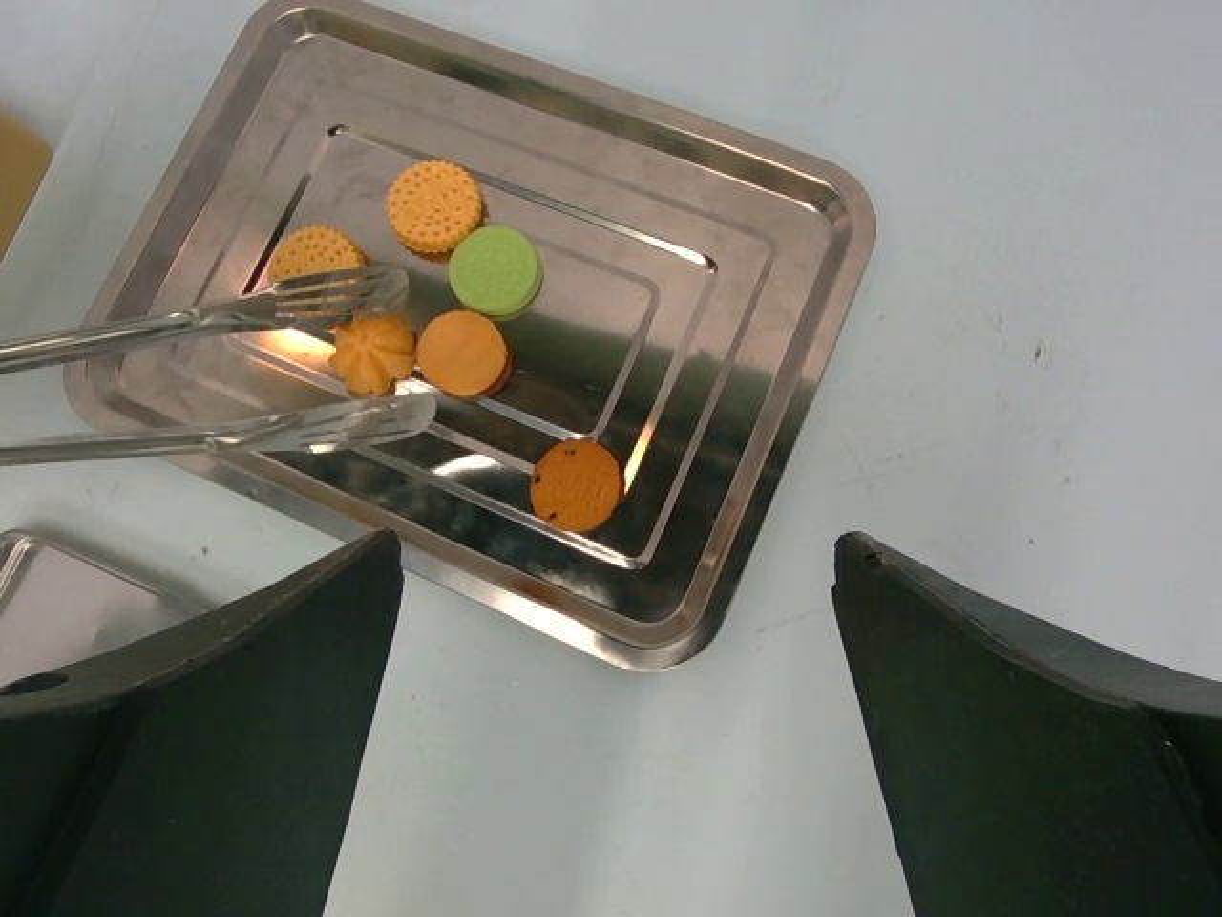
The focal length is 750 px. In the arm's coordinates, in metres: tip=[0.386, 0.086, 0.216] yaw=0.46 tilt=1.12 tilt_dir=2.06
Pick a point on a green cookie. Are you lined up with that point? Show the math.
Green cookie: at (493, 262)
Going straight down, the gripper lands at: (644, 597)
Offset right in the image ≈ -0.071 m
Offset up in the image ≈ 0.160 m
Image right, in the arm's axes = (cos(yaw), sin(yaw)) = (cos(0.46), sin(0.46)) = (0.896, 0.444)
Image up, in the arm's axes = (-sin(yaw), cos(yaw)) = (-0.444, 0.896)
Move = offset right · image right + offset up · image up = -0.071 · (0.896, 0.444) + 0.160 · (-0.444, 0.896) = (-0.135, 0.112) m
Target = tip + move = (0.386, 0.086) + (-0.135, 0.112) = (0.251, 0.198) m
Length of the move = √((-0.135)² + 0.112²) = 0.175 m
Lined up (within 0.02 m)? 0.175 ≥ 0.02, so no
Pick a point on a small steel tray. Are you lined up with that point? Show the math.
Small steel tray: at (707, 247)
Going straight down, the gripper lands at: (644, 597)
Offset right in the image ≈ 0.033 m
Offset up in the image ≈ 0.169 m
Image right, in the arm's axes = (cos(yaw), sin(yaw)) = (cos(0.46), sin(0.46)) = (0.896, 0.444)
Image up, in the arm's axes = (-sin(yaw), cos(yaw)) = (-0.444, 0.896)
Move = offset right · image right + offset up · image up = 0.033 · (0.896, 0.444) + 0.169 · (-0.444, 0.896) = (-0.045, 0.166) m
Target = tip + move = (0.386, 0.086) + (-0.045, 0.166) = (0.341, 0.252) m
Length of the move = √((-0.045)² + 0.166²) = 0.172 m
Lined up (within 0.02 m)? 0.172 ≥ 0.02, so no
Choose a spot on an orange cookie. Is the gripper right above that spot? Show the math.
Orange cookie: at (579, 478)
Going straight down, the gripper lands at: (644, 597)
Offset right in the image ≈ -0.029 m
Offset up in the image ≈ 0.054 m
Image right, in the arm's axes = (cos(yaw), sin(yaw)) = (cos(0.46), sin(0.46)) = (0.896, 0.444)
Image up, in the arm's axes = (-sin(yaw), cos(yaw)) = (-0.444, 0.896)
Move = offset right · image right + offset up · image up = -0.029 · (0.896, 0.444) + 0.054 · (-0.444, 0.896) = (-0.050, 0.036) m
Target = tip + move = (0.386, 0.086) + (-0.050, 0.036) = (0.336, 0.122) m
Length of the move = √((-0.050)² + 0.036²) = 0.062 m
Lined up (within 0.02 m)? 0.062 ≥ 0.02, so no
